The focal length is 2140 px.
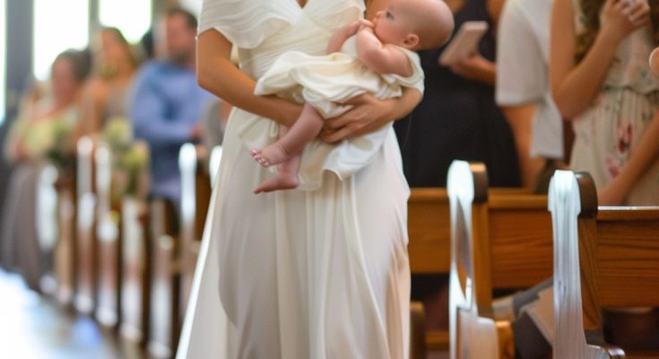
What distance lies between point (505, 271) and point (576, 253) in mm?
1317

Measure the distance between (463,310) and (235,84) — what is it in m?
1.59

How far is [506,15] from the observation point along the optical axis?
305 inches

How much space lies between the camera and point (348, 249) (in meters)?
4.95

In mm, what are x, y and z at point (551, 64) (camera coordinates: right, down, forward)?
(651, -338, 6270)

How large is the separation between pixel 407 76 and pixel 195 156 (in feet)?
14.6

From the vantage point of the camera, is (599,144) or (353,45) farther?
(599,144)

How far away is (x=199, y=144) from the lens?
10995 millimetres

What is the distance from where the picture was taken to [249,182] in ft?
16.8

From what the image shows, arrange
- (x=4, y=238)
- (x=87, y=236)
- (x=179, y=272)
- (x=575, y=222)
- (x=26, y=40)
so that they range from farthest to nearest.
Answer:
(x=26, y=40) > (x=4, y=238) > (x=87, y=236) > (x=179, y=272) > (x=575, y=222)

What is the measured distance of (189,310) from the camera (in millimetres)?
5738

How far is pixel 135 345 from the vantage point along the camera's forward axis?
38.2 feet

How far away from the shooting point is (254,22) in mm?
5068

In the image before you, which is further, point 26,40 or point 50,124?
point 26,40

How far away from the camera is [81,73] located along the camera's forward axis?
16839 millimetres

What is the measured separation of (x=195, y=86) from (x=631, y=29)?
250 inches

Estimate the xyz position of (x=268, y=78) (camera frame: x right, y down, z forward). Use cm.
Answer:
(-14, -23, 493)

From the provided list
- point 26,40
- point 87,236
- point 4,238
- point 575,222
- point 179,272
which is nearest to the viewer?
point 575,222

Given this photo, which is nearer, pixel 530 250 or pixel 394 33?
pixel 394 33

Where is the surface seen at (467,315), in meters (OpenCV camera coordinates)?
(0.40, 0.39, 6.22)

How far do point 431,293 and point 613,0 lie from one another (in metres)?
2.72

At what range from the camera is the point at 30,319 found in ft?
43.8

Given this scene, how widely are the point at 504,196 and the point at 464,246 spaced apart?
0.73m
